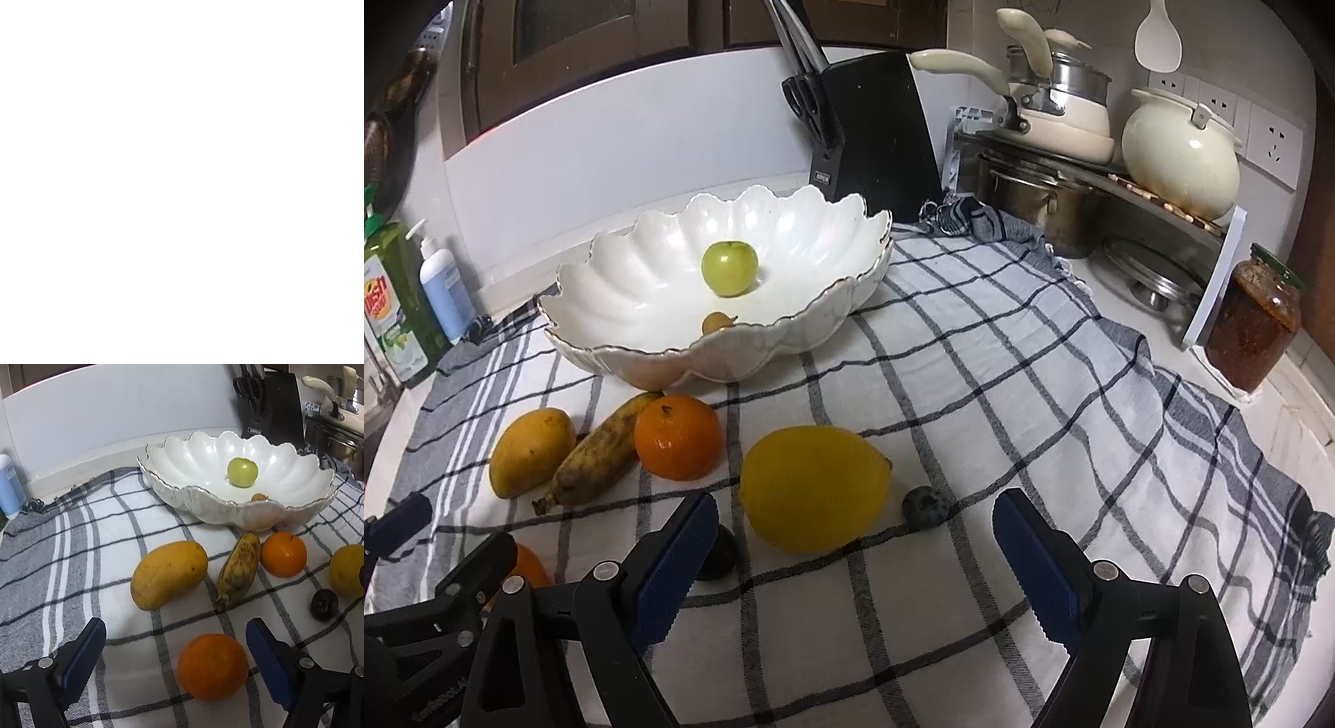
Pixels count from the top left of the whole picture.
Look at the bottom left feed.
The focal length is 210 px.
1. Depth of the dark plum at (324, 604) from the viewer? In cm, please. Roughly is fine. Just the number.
15
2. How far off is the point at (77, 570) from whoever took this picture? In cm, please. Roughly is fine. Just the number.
21
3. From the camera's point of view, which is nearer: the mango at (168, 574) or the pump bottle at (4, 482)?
mango
